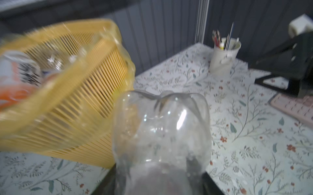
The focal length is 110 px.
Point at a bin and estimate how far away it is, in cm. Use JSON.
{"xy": [71, 81], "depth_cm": 12.1}
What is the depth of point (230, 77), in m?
0.483
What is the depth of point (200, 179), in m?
0.067
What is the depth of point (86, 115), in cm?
14.8
